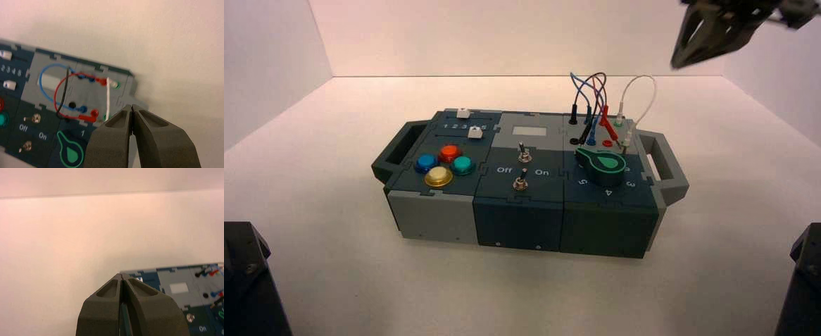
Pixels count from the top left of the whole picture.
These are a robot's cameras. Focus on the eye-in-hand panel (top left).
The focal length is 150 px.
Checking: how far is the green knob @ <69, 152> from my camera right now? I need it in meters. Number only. 0.244
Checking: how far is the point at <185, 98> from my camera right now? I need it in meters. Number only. 0.278
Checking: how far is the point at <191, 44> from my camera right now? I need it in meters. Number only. 0.291
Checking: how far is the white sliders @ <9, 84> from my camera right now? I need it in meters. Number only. 0.300
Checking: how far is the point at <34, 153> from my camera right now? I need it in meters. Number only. 0.286
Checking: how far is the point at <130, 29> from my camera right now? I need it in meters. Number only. 0.334
